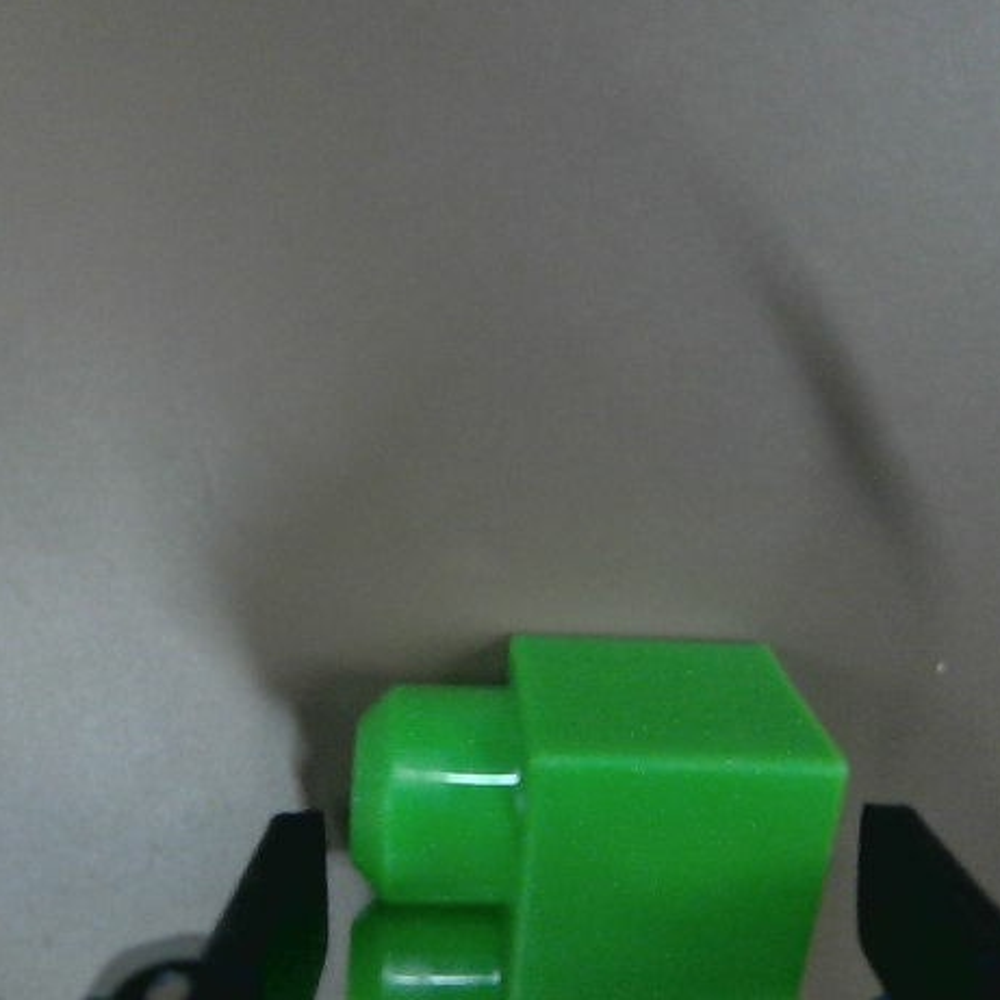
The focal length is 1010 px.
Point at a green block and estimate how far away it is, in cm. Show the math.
Pixel: (632, 803)
Opposite edges: (352, 818), (836, 818)
Apparent size = 836 - 352 = 484 px
Physical size ≈ 5.8 cm
Distance from the camera = focal length * physical size / apparent size = 1010 * 5.8 / 484 = 12.1 cm
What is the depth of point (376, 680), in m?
0.14
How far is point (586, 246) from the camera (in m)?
0.13
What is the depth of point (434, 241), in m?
0.12
